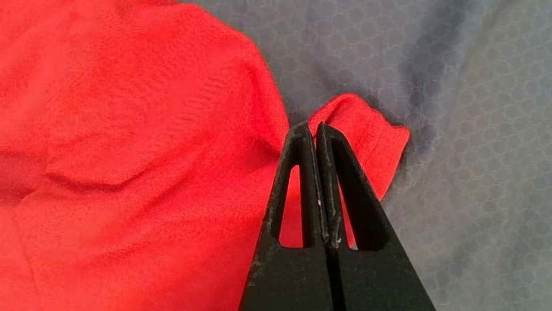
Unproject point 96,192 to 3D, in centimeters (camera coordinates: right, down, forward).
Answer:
(-7.1, 1.5, 14.6)

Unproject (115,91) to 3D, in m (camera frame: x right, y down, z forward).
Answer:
(-0.063, -0.025, 0.143)

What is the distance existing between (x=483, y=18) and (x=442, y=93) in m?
0.040

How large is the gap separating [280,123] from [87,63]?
7.7cm

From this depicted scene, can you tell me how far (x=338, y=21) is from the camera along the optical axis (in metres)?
0.161

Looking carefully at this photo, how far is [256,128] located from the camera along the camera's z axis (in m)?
0.148

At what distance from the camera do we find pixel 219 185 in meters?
0.147

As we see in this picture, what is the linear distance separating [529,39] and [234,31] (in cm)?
14.1

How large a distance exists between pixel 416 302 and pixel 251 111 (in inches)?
3.72

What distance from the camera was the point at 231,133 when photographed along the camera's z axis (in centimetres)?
14.8

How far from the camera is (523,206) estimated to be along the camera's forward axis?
180 mm

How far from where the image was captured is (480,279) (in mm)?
183

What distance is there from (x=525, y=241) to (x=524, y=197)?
0.023 meters

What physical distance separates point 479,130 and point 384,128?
57 millimetres

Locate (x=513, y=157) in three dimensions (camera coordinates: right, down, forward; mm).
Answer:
(117, 1, 176)

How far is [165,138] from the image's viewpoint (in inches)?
5.65

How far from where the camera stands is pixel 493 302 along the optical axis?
0.604ft

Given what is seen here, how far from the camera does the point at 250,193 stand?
143 mm
